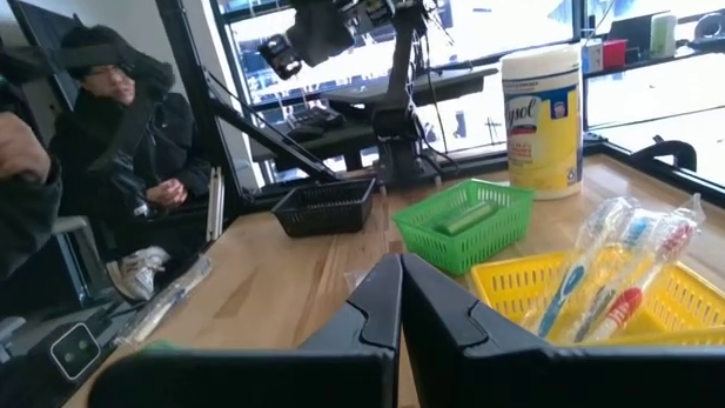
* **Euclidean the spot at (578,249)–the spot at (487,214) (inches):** 6
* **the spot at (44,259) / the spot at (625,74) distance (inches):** 137
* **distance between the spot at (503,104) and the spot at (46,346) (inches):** 24
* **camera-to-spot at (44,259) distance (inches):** 91
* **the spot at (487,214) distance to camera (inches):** 19
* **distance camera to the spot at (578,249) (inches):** 13
